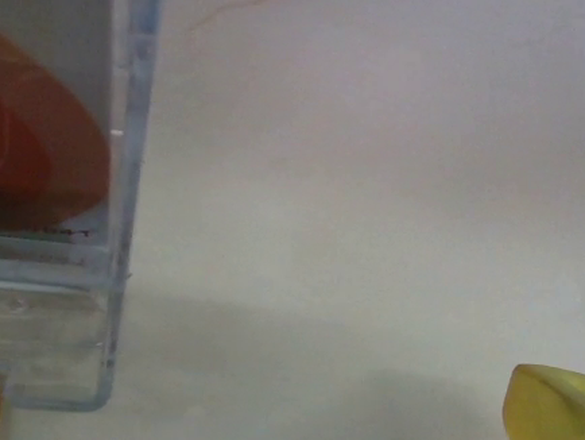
| camera-to-spot at (268, 186) distance (m) | 0.103 |
| camera-to-spot at (258, 162) distance (m) | 0.101 |
| camera-to-spot at (494, 30) distance (m) | 0.108 |
| camera-to-spot at (554, 74) distance (m) | 0.113 |
| camera-to-spot at (533, 303) distance (m) | 0.124 |
| camera-to-spot at (492, 2) distance (m) | 0.107 |
